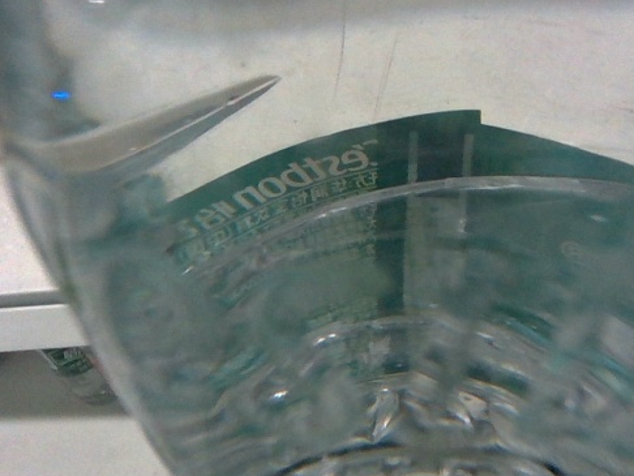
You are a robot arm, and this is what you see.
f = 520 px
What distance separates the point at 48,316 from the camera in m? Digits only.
0.280
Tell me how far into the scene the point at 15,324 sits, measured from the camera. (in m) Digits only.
0.288
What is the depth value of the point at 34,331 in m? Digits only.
0.288
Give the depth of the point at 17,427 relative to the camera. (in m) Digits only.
0.593
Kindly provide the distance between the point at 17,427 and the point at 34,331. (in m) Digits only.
0.388
